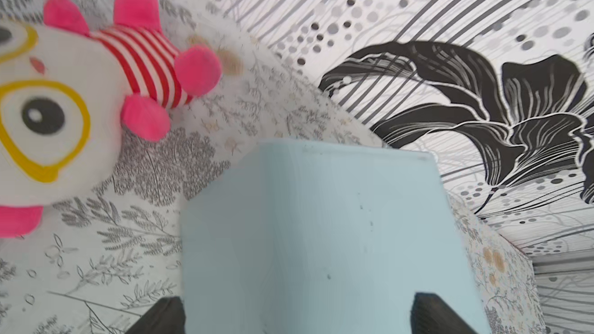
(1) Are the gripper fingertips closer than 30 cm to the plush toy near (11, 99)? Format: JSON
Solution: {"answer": true}
